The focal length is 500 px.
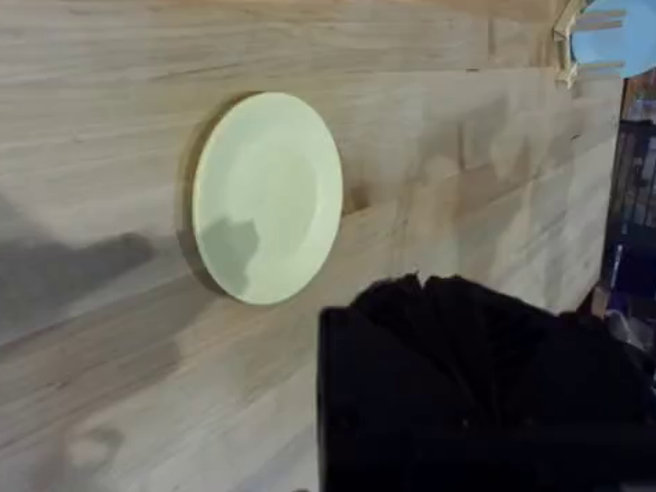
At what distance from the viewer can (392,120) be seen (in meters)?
0.370

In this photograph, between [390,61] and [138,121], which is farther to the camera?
[390,61]

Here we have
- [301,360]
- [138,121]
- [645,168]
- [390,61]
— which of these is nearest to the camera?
[138,121]

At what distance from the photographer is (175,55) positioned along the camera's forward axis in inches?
8.71

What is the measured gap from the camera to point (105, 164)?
0.664 feet

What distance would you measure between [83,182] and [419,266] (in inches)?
11.98

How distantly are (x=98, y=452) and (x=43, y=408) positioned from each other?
0.037m

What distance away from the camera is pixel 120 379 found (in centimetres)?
22.2

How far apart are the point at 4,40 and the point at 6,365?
0.116 meters

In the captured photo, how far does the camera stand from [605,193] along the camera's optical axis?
3.462 ft

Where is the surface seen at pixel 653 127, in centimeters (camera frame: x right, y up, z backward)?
(119.6, 43.5, -189.9)

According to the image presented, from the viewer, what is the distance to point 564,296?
90.2 centimetres

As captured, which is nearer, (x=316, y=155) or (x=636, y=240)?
(x=316, y=155)

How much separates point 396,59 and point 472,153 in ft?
0.539

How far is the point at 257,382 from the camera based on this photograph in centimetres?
29.5

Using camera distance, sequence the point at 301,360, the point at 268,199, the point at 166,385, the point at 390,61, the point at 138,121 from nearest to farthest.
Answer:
the point at 138,121
the point at 166,385
the point at 268,199
the point at 301,360
the point at 390,61

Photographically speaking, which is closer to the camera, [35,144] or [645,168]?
[35,144]

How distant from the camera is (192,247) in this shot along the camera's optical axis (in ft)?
0.800

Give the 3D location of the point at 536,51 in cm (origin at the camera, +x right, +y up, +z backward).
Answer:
(24.1, 22.5, -59.4)

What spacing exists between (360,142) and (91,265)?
19.9 centimetres

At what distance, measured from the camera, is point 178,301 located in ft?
0.790

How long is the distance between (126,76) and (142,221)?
61 millimetres

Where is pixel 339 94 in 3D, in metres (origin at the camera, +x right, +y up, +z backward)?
(0.007, 0.095, -0.317)
